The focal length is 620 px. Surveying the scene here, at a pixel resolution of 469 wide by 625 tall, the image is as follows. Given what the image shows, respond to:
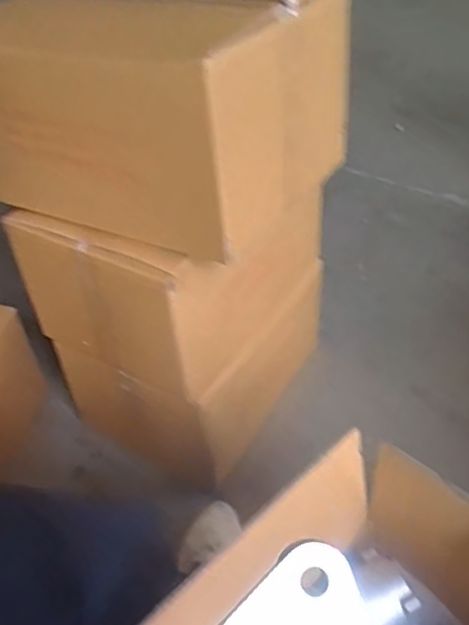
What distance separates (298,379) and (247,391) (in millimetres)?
147

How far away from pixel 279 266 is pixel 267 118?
280 mm

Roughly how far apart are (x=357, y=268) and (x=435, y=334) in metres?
0.212

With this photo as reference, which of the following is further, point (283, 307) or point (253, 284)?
point (283, 307)

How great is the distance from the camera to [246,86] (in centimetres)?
57.5

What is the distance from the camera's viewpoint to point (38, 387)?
1021 millimetres

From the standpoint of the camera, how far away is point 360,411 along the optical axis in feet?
3.295

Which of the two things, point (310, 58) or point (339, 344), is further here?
point (339, 344)

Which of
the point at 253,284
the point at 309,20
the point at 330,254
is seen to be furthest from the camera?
the point at 330,254

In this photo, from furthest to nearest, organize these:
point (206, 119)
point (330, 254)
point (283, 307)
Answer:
point (330, 254) → point (283, 307) → point (206, 119)

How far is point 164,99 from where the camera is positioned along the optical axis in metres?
0.588

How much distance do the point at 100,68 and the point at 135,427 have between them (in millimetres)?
514

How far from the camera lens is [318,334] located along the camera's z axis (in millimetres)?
1112

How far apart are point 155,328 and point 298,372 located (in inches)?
14.98

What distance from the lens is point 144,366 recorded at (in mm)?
814

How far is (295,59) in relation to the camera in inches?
24.51

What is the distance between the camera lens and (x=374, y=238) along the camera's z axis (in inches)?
53.71

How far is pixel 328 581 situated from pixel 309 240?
0.769 metres

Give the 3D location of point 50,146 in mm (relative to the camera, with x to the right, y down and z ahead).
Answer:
(-207, -186, 702)

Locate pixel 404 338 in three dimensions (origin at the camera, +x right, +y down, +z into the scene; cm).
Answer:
(31.7, 4.9, 116.1)

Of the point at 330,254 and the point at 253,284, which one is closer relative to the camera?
the point at 253,284

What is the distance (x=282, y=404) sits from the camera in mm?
1006

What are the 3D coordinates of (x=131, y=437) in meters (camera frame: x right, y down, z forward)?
(-0.158, 0.191, 0.939)
